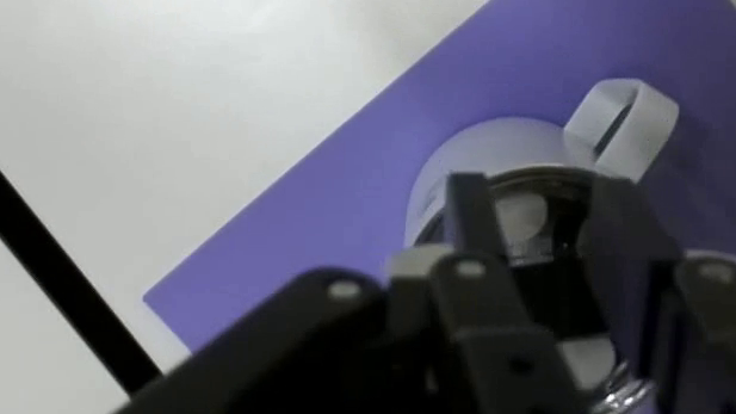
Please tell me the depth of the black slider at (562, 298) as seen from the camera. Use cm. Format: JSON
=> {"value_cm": 26.1}
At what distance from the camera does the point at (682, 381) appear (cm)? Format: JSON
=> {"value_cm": 12.4}
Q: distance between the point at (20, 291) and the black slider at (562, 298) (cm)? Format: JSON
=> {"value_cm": 23.4}
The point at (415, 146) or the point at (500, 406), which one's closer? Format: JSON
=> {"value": "point at (500, 406)"}
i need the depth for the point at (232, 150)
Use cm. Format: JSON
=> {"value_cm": 35.3}
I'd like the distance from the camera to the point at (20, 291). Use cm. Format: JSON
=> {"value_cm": 37.6}
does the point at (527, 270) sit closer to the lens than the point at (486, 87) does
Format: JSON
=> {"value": true}
